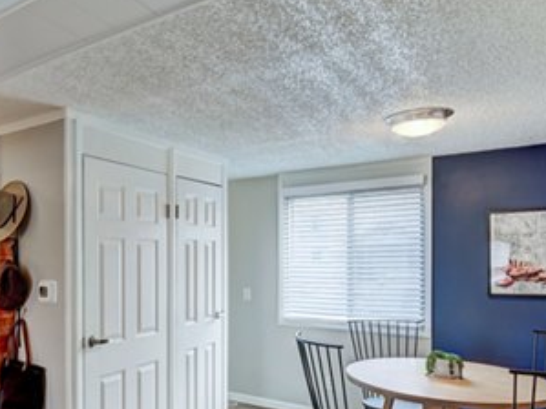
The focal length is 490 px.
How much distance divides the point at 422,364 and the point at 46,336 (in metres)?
2.40

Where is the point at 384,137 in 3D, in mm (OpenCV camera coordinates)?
(694, -419, 3547)

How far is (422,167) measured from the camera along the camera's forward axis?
169 inches

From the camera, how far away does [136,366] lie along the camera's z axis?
280cm

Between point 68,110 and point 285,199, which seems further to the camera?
point 285,199

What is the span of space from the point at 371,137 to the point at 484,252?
4.44 ft

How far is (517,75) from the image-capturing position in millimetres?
2506

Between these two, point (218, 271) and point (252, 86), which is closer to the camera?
point (252, 86)

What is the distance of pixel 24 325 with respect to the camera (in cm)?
245

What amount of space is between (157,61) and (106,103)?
1.87 ft

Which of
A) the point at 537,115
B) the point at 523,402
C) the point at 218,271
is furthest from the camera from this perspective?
the point at 218,271

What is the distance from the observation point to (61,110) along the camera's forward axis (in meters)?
2.46

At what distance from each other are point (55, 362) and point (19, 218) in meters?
0.82

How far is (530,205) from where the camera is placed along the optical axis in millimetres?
4012

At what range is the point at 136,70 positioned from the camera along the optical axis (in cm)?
207

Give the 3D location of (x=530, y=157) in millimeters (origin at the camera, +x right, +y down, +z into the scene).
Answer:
(1783, -296, 4041)

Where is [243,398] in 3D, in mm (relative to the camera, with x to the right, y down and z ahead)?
(-300, 1954, 4728)

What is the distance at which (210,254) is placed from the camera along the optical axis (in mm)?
3739

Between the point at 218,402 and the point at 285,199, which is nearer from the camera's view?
the point at 218,402

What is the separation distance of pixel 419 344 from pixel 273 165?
189 cm

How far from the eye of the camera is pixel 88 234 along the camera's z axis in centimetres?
253

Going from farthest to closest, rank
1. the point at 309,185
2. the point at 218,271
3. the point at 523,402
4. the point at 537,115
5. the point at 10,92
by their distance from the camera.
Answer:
the point at 309,185 → the point at 218,271 → the point at 537,115 → the point at 523,402 → the point at 10,92

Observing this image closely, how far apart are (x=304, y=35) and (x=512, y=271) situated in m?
2.86
